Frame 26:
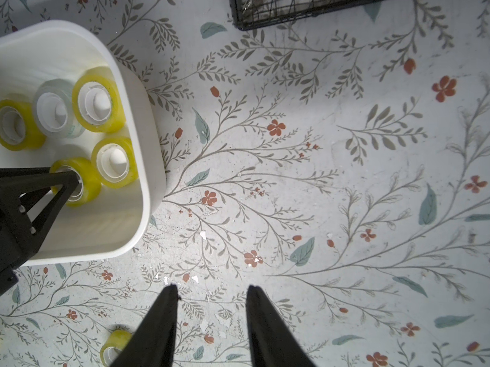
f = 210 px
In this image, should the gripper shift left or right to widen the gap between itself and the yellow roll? right
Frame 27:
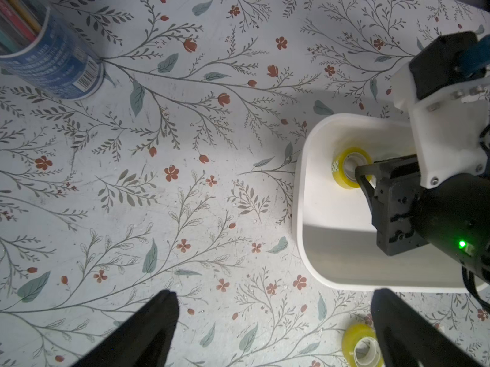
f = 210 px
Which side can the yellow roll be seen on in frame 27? right
